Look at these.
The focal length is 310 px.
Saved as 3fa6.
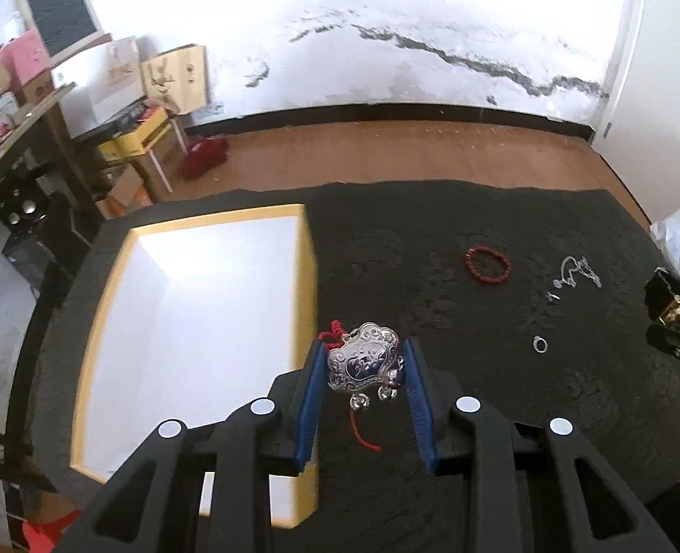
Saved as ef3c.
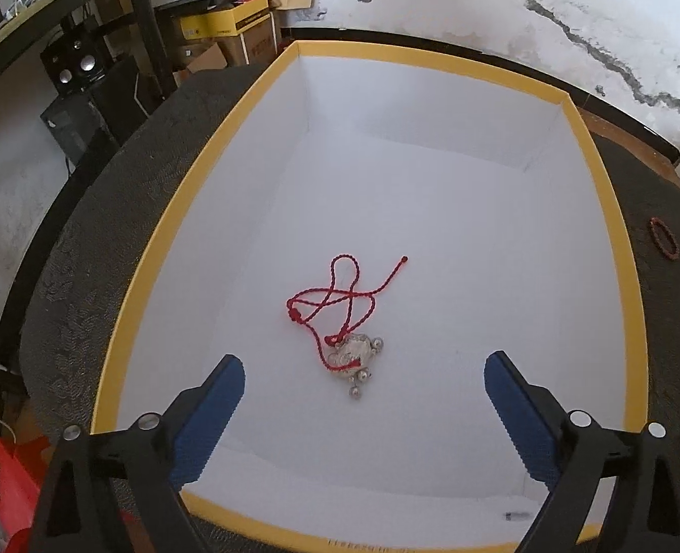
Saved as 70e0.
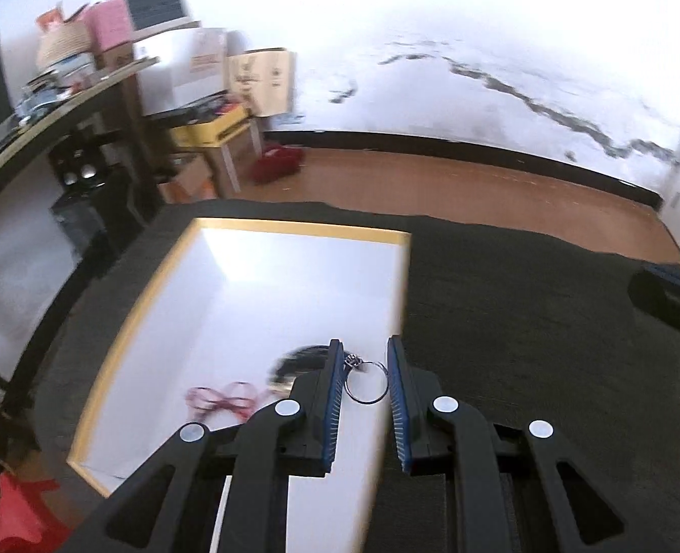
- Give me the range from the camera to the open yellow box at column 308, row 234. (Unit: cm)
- about 32.0 centimetres
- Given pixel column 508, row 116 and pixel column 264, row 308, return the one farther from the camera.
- pixel column 508, row 116
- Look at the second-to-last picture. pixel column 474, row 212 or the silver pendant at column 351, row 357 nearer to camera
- the silver pendant at column 351, row 357
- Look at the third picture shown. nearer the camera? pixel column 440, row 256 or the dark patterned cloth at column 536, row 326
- the dark patterned cloth at column 536, row 326
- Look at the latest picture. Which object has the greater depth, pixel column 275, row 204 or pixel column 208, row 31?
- pixel column 208, row 31
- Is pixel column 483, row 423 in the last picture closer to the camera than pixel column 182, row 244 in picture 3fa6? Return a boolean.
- true
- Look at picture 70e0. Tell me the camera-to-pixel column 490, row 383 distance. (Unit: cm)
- about 28.9 centimetres
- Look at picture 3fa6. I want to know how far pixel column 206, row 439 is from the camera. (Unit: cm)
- about 7.4 centimetres
